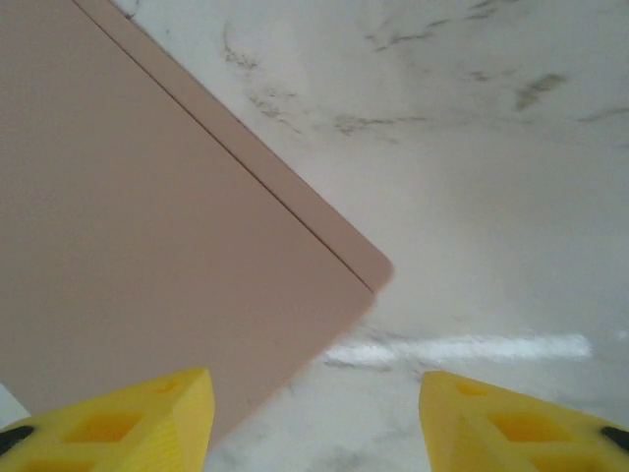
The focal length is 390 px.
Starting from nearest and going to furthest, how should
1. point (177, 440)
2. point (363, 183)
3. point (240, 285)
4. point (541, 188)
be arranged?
1. point (177, 440)
2. point (541, 188)
3. point (363, 183)
4. point (240, 285)

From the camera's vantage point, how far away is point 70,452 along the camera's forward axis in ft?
0.192

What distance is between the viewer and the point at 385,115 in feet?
0.421

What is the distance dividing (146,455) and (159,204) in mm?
134

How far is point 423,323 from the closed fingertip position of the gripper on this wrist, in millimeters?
66

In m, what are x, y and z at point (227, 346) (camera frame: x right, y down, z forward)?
(-0.042, 0.052, 0.188)

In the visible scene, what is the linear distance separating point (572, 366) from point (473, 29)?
0.113 meters

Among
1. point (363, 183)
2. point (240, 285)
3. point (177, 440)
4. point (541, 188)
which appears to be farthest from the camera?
point (240, 285)

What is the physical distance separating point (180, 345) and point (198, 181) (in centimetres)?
9.1

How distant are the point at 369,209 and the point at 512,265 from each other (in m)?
0.051

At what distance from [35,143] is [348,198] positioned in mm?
170

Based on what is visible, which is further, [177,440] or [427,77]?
[427,77]

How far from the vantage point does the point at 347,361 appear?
0.164 m

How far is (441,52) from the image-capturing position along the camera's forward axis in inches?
4.59

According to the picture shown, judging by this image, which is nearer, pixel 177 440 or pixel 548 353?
pixel 177 440

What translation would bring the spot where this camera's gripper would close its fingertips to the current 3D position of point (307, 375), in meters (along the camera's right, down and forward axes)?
(-0.004, 0.025, 0.081)

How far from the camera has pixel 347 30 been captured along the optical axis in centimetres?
12.5

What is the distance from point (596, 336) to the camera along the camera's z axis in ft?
0.405

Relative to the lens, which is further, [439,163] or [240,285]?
[240,285]

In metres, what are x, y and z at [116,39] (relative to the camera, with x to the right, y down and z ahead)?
(-0.083, -0.084, 0.161)

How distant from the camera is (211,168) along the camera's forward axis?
16.0cm

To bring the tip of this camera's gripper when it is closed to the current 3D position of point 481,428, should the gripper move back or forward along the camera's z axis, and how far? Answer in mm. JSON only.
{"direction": "back", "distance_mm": 29}

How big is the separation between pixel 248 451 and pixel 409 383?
0.106 m

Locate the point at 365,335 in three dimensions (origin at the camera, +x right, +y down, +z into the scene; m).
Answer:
(0.021, 0.039, 0.157)

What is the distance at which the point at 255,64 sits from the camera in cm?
14.0

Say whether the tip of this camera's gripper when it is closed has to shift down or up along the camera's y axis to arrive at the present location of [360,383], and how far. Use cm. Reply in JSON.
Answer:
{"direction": "down", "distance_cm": 2.5}

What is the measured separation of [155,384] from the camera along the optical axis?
8.1 cm
